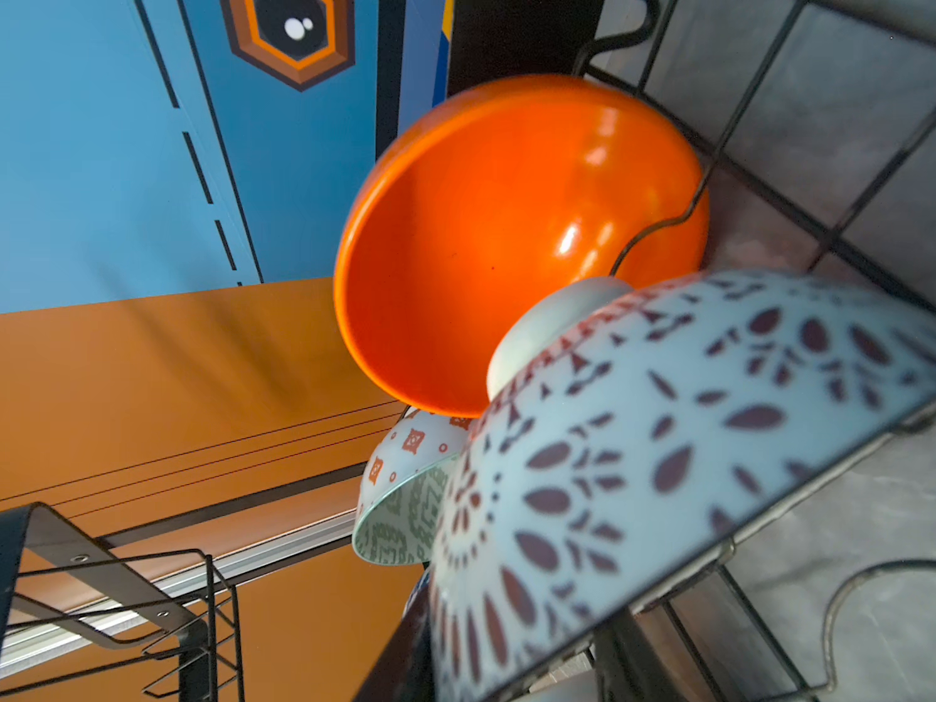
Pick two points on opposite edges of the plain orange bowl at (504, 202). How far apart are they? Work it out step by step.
Actual size ≈ 9.6 cm
Edges: (355, 360), (621, 93)
Size in pixels = √((621 − 355)² + (360 − 93)²) = 377 px
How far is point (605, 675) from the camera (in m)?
0.081
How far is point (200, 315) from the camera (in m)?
0.251
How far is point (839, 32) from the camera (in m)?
0.098
